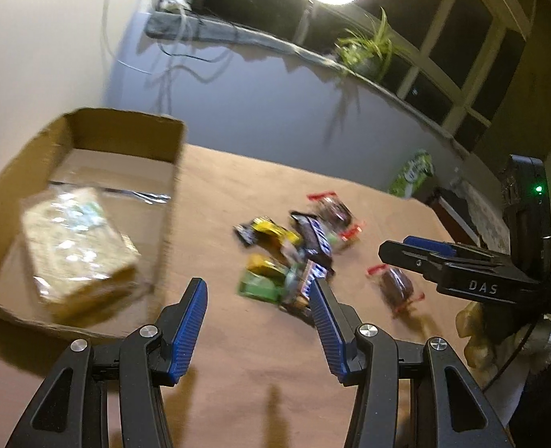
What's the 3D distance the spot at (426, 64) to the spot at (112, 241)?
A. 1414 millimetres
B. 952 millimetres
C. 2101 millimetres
C
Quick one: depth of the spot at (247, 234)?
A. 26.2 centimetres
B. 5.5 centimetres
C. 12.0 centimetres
A
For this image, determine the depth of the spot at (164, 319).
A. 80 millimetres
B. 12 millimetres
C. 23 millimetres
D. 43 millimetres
A
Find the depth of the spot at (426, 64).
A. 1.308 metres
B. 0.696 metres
A
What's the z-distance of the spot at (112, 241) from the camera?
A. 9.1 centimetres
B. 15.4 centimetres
B
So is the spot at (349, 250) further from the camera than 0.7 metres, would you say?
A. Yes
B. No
B
